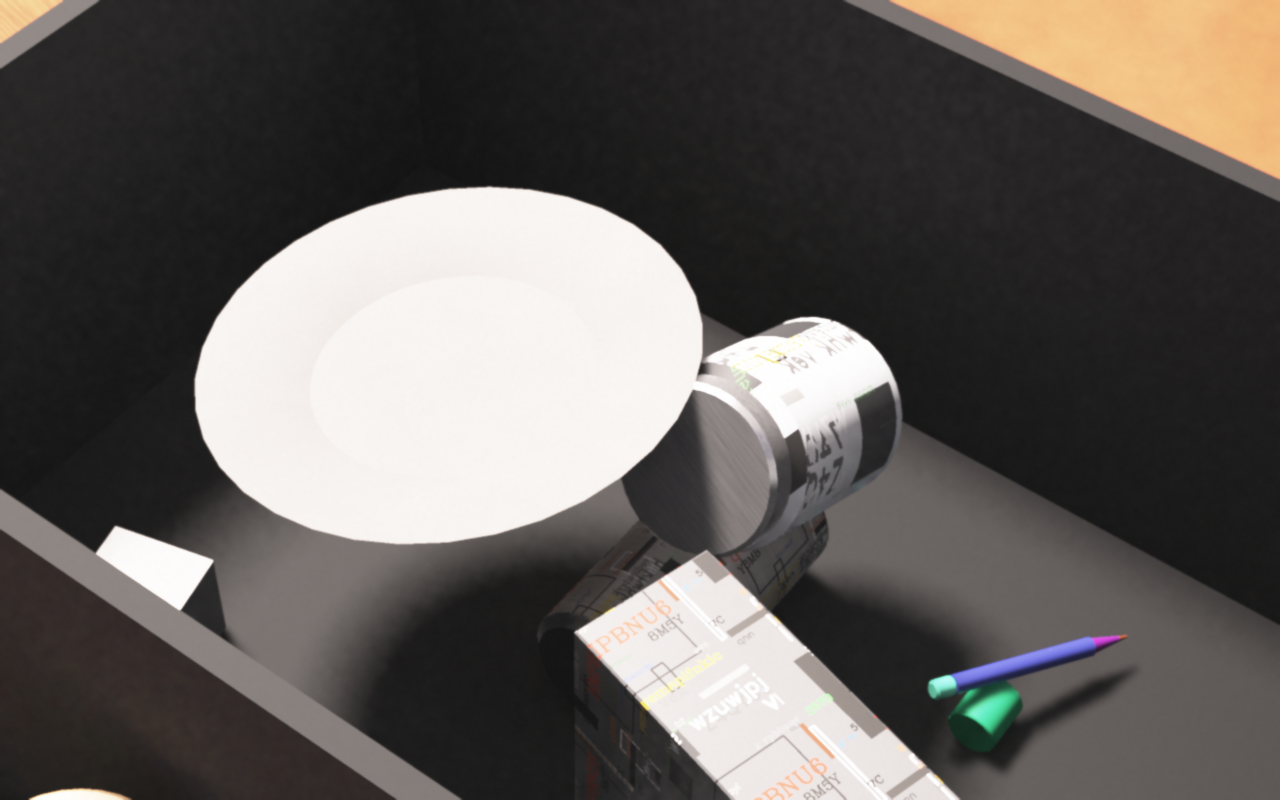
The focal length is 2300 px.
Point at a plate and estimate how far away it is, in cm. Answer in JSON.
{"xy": [448, 365], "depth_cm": 87.6}
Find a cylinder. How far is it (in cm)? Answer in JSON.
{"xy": [985, 715], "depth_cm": 92.6}
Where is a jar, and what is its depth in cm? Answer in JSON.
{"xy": [769, 439], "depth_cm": 83.3}
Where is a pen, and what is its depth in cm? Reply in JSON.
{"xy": [1019, 666], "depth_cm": 93.4}
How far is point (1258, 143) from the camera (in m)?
2.477
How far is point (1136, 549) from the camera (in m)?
1.011
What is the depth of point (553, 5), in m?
1.030
